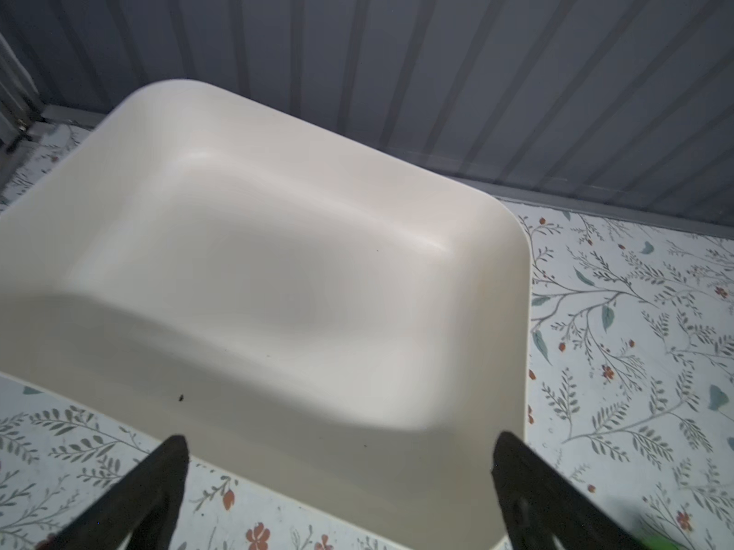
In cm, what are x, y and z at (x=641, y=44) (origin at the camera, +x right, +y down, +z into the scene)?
(24.3, -19.4, 30.1)

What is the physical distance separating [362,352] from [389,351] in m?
0.024

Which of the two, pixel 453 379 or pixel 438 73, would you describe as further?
pixel 438 73

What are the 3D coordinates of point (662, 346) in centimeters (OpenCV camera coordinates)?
(30.6, 7.0, 35.5)

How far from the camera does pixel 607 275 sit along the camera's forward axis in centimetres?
38.5

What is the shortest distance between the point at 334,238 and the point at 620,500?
0.317 m

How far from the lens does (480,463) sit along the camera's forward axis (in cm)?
22.6

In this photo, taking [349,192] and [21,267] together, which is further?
[349,192]

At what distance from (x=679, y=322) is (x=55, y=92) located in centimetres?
74.7

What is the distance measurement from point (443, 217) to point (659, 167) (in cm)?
31.5

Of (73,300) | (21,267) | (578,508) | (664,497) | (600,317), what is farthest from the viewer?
(600,317)

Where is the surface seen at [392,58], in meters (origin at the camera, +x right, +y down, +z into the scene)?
(0.023, -0.197, 0.304)

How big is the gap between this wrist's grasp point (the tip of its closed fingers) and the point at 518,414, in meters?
0.154

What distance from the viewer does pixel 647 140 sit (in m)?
0.387

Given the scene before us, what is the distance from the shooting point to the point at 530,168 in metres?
0.421

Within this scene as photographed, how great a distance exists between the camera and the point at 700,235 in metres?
0.459

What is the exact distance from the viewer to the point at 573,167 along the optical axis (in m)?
0.420

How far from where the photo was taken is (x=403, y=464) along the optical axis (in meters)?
0.240

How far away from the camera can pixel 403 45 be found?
295mm

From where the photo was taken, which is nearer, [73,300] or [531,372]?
[73,300]

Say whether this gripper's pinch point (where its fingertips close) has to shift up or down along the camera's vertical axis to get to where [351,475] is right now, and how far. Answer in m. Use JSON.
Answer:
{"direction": "down", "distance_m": 0.088}

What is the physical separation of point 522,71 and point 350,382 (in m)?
0.322

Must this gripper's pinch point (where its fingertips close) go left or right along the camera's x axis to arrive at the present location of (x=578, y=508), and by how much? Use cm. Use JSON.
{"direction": "right", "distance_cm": 5.4}

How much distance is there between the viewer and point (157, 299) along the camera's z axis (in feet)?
0.818

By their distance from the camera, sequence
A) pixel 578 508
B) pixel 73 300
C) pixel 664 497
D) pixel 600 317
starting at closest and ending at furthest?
pixel 578 508 < pixel 73 300 < pixel 664 497 < pixel 600 317

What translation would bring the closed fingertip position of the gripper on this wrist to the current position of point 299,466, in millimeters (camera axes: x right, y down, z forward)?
(-41, 81, 128)

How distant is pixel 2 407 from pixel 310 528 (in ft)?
0.760
